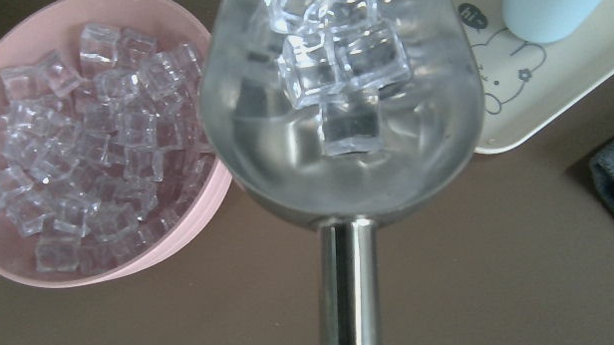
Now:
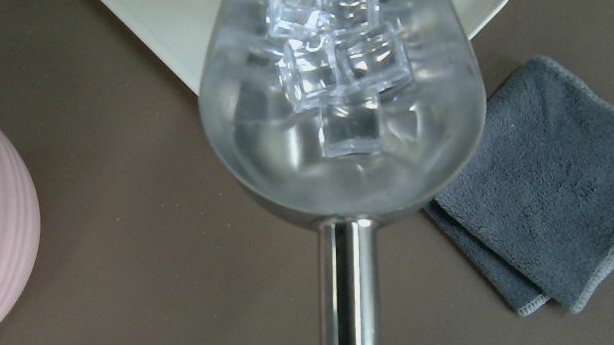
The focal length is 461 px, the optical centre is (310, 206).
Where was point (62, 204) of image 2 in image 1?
hidden
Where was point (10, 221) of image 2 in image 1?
hidden
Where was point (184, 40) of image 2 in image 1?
hidden
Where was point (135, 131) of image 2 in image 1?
hidden
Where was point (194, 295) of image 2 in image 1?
hidden
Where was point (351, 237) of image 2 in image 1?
moved
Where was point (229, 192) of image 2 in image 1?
hidden
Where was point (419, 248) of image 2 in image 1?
[589, 229]
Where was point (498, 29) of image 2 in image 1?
out of view
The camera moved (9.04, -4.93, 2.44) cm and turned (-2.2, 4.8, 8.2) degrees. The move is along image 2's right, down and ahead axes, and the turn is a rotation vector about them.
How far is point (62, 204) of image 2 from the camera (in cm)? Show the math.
In image 1: hidden, so can't triangulate
Depth ≈ 33.8 cm
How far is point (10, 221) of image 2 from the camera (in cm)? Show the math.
In image 1: hidden, so can't triangulate
Depth ≈ 26.9 cm
